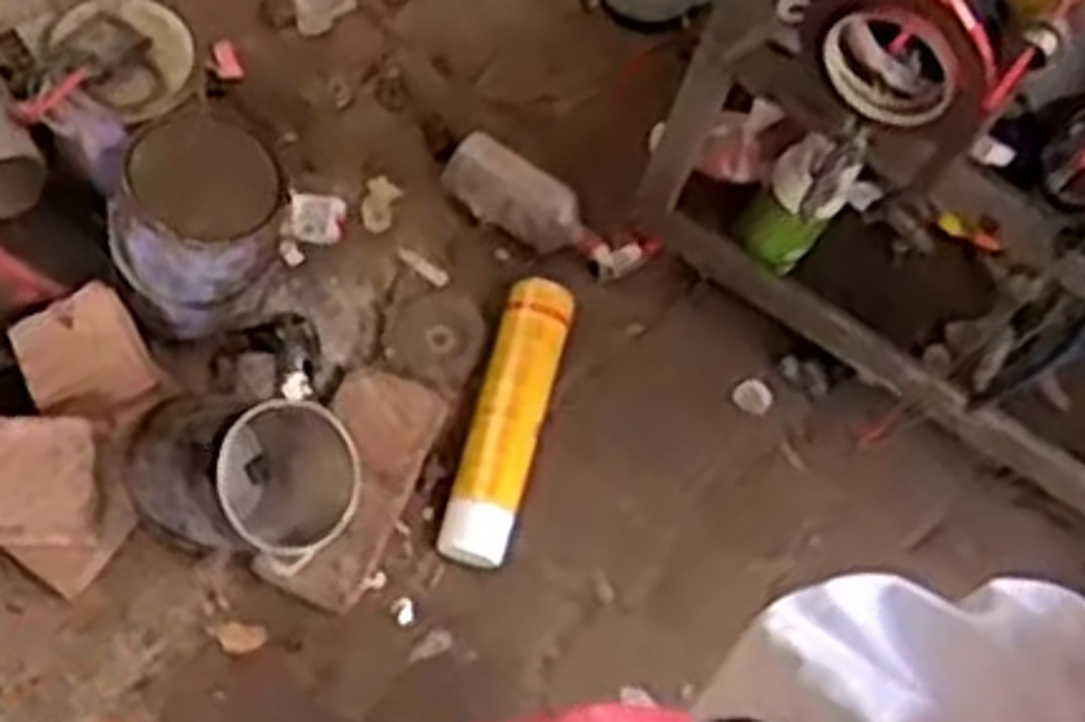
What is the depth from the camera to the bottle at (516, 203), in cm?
160.7
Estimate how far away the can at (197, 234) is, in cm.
148.5
